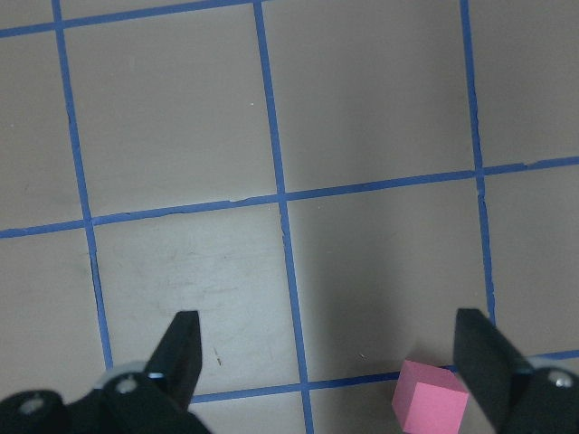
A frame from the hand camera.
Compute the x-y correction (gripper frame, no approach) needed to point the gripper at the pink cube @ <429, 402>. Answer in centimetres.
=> 12.8 right, then 22.6 down
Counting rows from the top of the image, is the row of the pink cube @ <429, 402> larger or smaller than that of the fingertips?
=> larger
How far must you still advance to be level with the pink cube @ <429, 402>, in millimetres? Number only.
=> 267
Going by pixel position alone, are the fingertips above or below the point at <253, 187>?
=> below
